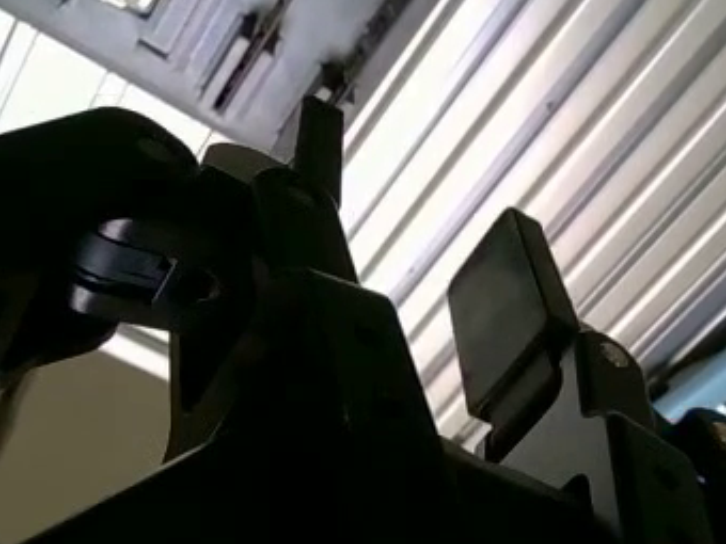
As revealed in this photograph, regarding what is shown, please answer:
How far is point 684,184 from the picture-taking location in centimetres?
37.2

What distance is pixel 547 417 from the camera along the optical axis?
0.374ft

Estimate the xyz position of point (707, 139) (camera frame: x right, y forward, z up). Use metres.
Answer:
(0.149, 0.360, 0.057)

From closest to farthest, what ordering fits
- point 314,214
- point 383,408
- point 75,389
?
point 383,408
point 314,214
point 75,389

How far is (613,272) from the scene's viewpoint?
39.7cm

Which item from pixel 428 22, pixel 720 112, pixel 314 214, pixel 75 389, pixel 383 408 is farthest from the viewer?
pixel 75 389

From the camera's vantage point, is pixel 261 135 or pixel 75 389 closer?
pixel 261 135

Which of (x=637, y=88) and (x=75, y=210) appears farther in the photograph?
(x=637, y=88)

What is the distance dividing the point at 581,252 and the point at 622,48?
9.8 centimetres

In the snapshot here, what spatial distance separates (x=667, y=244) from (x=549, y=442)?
1.001 feet

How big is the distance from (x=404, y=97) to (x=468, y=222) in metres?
0.067

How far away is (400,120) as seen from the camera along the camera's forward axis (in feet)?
1.157

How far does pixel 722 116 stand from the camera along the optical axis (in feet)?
1.165

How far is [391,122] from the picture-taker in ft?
1.159

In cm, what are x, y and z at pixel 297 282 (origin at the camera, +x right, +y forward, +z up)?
(-0.7, 9.2, -0.1)

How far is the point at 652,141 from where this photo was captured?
1.182ft

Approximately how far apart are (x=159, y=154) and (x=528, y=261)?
0.203 feet

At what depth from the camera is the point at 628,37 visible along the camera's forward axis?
0.336 m

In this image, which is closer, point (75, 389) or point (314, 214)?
point (314, 214)

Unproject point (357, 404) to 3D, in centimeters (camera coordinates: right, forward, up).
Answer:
(0.0, 7.7, -1.2)

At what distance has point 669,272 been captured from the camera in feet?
1.307

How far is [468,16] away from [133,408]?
0.254 m

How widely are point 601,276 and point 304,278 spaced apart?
327 mm
